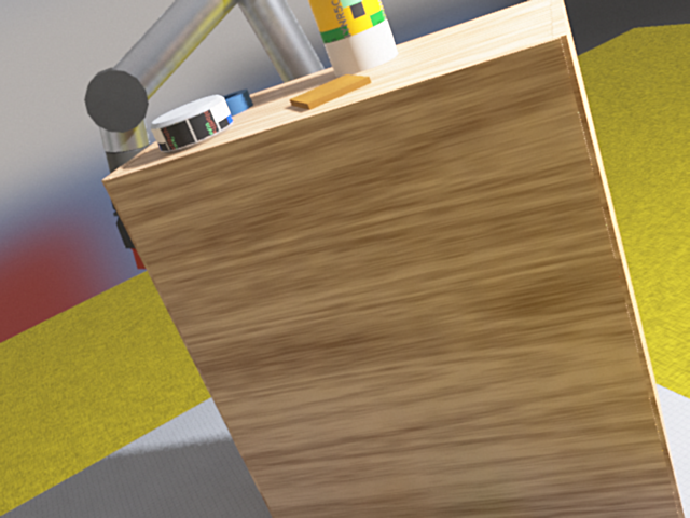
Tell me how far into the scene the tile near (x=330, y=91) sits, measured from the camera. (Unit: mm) 765
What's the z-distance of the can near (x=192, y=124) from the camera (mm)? 784
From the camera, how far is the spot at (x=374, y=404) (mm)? 861
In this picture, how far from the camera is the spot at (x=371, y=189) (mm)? 742
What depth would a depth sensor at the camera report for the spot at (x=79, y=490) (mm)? 1388
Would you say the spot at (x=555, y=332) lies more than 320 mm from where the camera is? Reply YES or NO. YES
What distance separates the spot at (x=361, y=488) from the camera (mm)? 924
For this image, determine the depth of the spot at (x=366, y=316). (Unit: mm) 810
